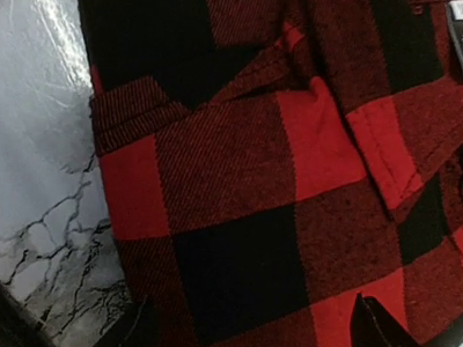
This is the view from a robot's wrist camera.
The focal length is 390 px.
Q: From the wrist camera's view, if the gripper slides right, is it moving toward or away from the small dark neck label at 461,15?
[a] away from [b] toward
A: [b] toward
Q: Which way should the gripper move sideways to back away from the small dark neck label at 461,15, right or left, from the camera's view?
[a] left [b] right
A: [a] left
